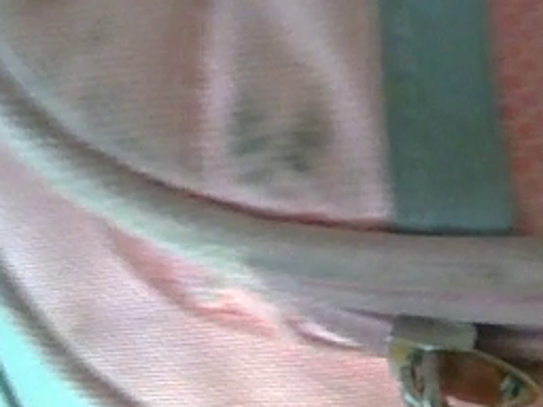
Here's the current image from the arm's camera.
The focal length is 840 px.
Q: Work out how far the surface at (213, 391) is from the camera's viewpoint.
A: 0.10 meters
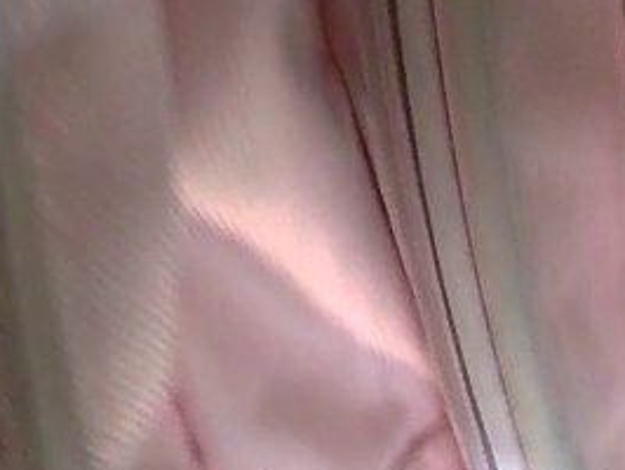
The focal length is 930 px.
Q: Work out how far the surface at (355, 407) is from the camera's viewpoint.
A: 0.12 meters
